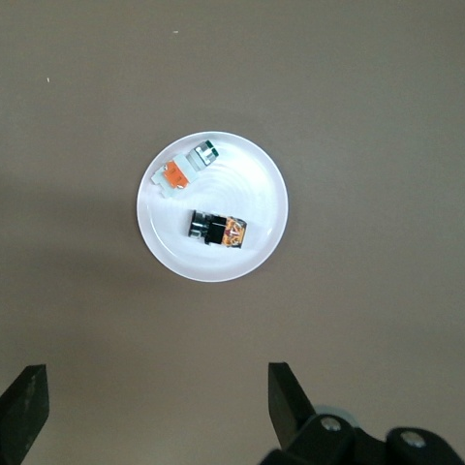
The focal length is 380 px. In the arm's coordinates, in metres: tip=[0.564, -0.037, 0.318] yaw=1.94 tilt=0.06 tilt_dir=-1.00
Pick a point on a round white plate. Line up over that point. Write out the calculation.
Round white plate: pixel (241, 186)
Going straight down, the gripper lands at: (186, 248)
Error right in the picture ≈ 0.068 m
Error up in the picture ≈ 0.079 m
Picture right, in the arm's axes = (cos(yaw), sin(yaw)) = (cos(1.94), sin(1.94)) = (-0.361, 0.933)
Picture up, in the arm's axes = (-sin(yaw), cos(yaw)) = (-0.933, -0.361)
Move = error right × picture right + error up × picture up = 0.068 × (-0.361, 0.933) + 0.079 × (-0.933, -0.361) = (-0.098, 0.035) m
New position = tip + move = (0.564, -0.037) + (-0.098, 0.035) = (0.466, -0.002) m
Distance to move = √((-0.098)² + 0.035²) = 0.104 m
Lined up before the move (within 0.02 m)? 0.104 ≥ 0.02, so no
